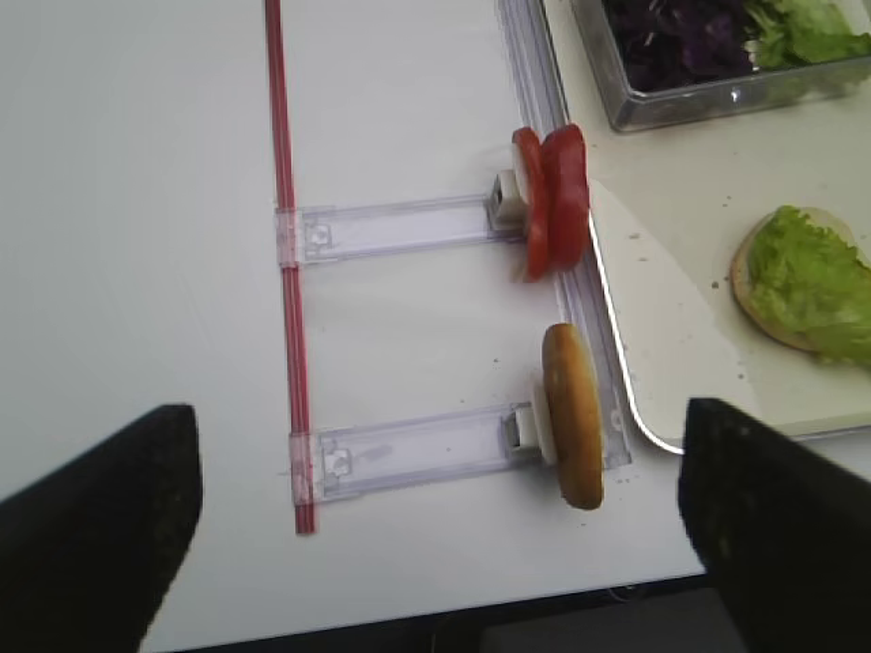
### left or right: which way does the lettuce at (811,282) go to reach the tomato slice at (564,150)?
Left.

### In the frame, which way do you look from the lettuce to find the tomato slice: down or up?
Up.

